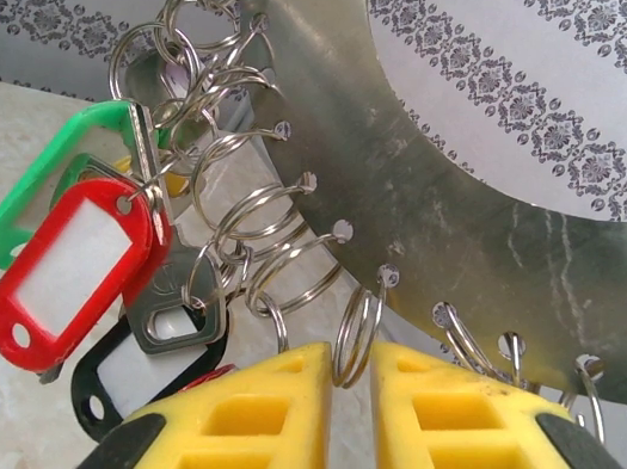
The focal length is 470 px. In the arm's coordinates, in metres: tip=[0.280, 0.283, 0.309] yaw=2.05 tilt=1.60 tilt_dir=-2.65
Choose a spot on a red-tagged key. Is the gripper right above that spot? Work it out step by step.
Red-tagged key: at (93, 241)
Where the gripper would land: (353, 365)
Offset right in the image ≈ -0.055 m
Offset up in the image ≈ 0.008 m
Image right, in the arm's axes = (cos(yaw), sin(yaw)) = (cos(2.05), sin(2.05)) = (-0.461, 0.887)
Image up, in the arm's axes = (-sin(yaw), cos(yaw)) = (-0.887, -0.461)
Move = offset right × image right + offset up × image up = -0.055 × (-0.461, 0.887) + 0.008 × (-0.887, -0.461) = (0.018, -0.052) m
Target = tip + move = (0.280, 0.283) + (0.018, -0.052) = (0.298, 0.231) m
Length of the move = √(0.018² + (-0.052)²) = 0.055 m
Lined up (within 0.02 m)? 0.055 ≥ 0.02, so no
